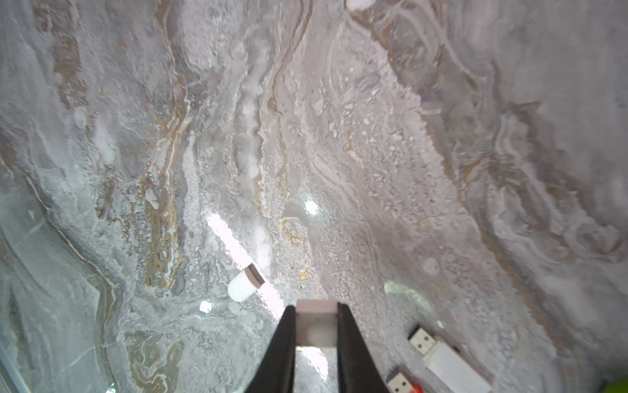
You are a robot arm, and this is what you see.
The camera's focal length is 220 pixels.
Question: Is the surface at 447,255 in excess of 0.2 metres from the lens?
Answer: No.

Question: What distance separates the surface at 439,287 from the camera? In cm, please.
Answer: Around 14.2 centimetres.

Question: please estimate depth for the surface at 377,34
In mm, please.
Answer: Around 150 millimetres.

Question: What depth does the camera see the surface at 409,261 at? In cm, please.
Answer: Around 14.5 centimetres.

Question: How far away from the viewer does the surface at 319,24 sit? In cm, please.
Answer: Around 15.6 centimetres.

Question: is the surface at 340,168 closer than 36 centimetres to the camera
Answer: Yes.

